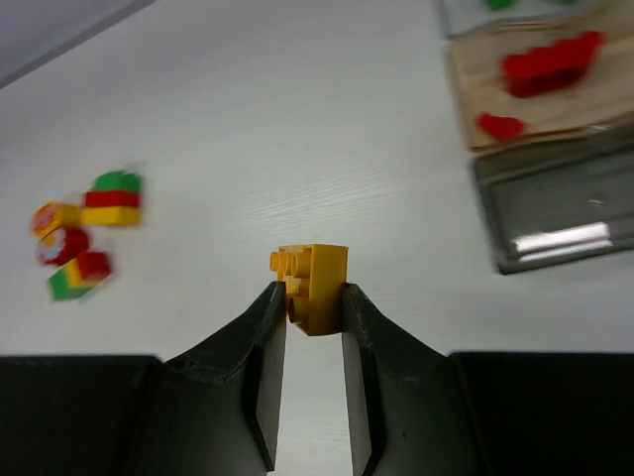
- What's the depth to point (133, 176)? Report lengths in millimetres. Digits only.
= 465
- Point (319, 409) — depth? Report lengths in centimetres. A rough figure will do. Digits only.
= 36
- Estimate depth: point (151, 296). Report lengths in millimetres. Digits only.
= 456
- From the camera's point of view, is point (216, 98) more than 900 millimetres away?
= No
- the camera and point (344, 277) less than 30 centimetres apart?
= Yes
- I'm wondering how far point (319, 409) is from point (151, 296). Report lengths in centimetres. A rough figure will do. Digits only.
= 24
